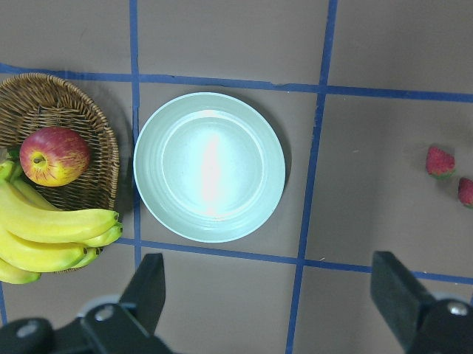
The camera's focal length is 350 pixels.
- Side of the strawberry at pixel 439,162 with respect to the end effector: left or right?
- Right for the strawberry at pixel 439,162.
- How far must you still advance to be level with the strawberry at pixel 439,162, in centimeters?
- The strawberry at pixel 439,162 is 25 cm ahead.
